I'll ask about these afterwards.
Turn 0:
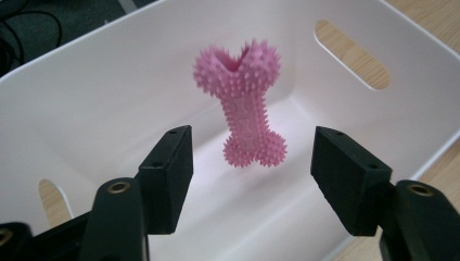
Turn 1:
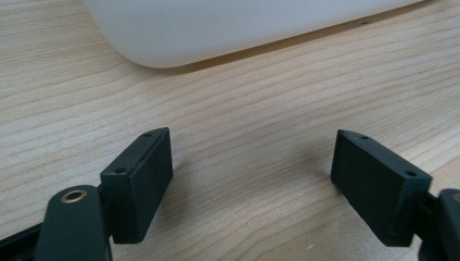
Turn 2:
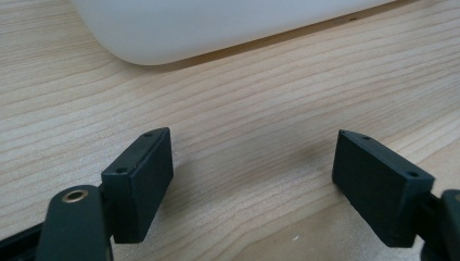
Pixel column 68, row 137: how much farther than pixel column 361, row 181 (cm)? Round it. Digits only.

4

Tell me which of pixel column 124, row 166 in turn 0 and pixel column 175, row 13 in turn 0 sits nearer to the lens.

pixel column 175, row 13 in turn 0

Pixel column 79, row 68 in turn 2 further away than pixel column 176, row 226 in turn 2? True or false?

true

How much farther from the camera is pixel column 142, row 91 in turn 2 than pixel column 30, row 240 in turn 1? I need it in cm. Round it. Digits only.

7

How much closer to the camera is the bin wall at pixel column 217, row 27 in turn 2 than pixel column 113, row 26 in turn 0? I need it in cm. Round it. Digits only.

4

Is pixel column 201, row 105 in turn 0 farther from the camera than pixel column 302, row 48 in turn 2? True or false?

true

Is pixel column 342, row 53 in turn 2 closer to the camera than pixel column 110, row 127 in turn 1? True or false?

false

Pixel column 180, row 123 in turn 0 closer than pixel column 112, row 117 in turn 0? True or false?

false

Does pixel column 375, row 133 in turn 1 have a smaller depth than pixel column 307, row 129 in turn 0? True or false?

true

